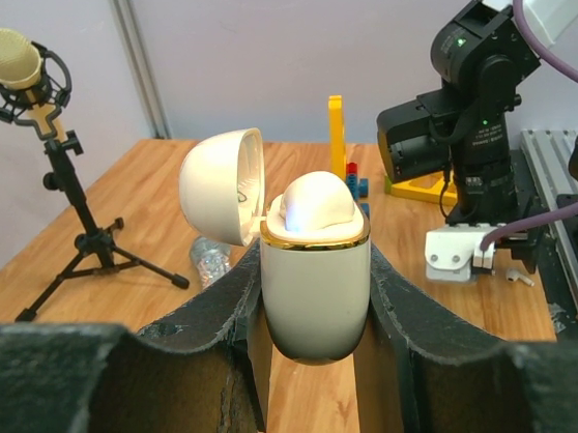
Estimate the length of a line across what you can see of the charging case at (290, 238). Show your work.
True size ~ 5.0 cm
Endpoints: (217, 135), (360, 336)
Apparent size = sqrt((360 - 217)**2 + (336 - 135)**2) = 247 px
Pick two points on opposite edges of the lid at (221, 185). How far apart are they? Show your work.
True size ~ 2.2 cm
Endpoints: (220, 135), (223, 241)
Apparent size = sqrt((223 - 220)**2 + (241 - 135)**2) = 106 px
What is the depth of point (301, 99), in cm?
86.8
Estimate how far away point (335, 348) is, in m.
0.09
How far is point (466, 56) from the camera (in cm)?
36.1
